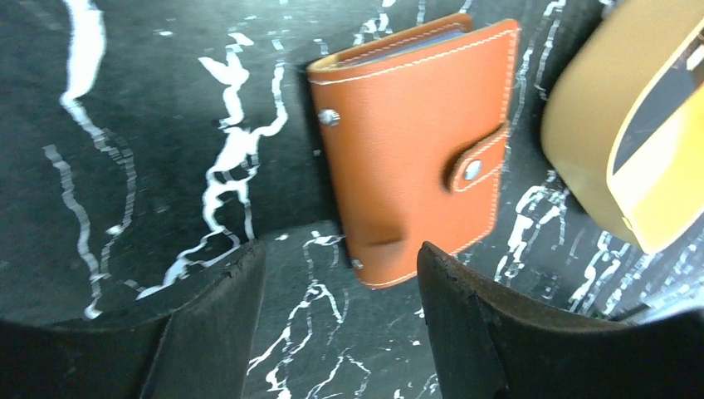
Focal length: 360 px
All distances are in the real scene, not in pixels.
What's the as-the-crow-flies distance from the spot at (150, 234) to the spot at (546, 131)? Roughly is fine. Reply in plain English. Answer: Estimated: 189 millimetres.
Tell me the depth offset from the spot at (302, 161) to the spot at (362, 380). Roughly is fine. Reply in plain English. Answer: The spot at (362, 380) is farther by 105 millimetres.
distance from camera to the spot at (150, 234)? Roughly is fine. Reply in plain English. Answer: The depth is 126 millimetres.
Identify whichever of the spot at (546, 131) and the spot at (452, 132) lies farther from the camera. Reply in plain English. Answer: Probably the spot at (546, 131).
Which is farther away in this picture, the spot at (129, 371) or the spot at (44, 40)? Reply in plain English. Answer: Probably the spot at (44, 40).
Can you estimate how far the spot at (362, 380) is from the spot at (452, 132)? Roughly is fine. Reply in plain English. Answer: Just about 185 millimetres.
